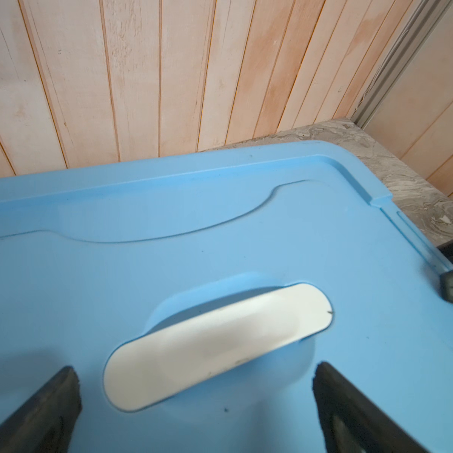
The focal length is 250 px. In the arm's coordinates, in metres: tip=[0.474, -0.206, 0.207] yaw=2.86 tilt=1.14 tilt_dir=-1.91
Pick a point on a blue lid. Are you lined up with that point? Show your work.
Blue lid: at (2, 280)
Where the gripper would land if lowered vertically: (189, 387)
Error right in the image ≈ -0.089 m
Error up in the image ≈ 0.041 m
Image right, in the arm's axes = (cos(yaw), sin(yaw)) = (cos(2.86), sin(2.86)) = (-0.961, 0.278)
Image up, in the arm's axes = (-sin(yaw), cos(yaw)) = (-0.278, -0.961)
Move = error right × image right + error up × image up = -0.089 × (-0.961, 0.278) + 0.041 × (-0.278, -0.961) = (0.074, -0.064) m
New position = tip + move = (0.474, -0.206) + (0.074, -0.064) = (0.548, -0.270) m
Length of the move = √(0.074² + (-0.064)²) = 0.098 m
Lined up (within 0.02 m)? 0.098 ≥ 0.02, so no
